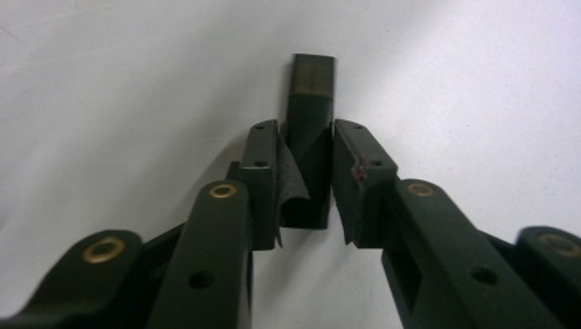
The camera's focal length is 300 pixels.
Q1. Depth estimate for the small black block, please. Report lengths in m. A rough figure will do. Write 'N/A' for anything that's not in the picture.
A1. About 0.09 m

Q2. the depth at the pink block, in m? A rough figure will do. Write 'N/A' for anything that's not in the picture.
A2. N/A

